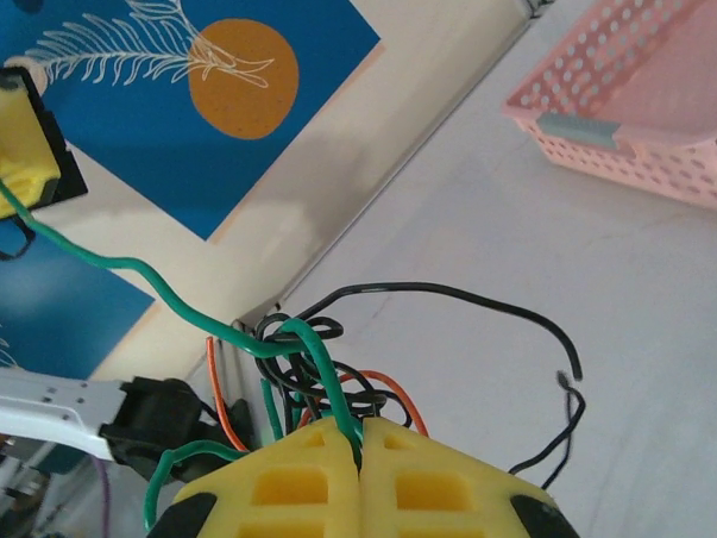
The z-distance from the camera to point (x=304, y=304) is 65.7 cm.
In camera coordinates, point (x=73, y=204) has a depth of 65.2 cm.
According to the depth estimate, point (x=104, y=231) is 67.7 cm from the camera.
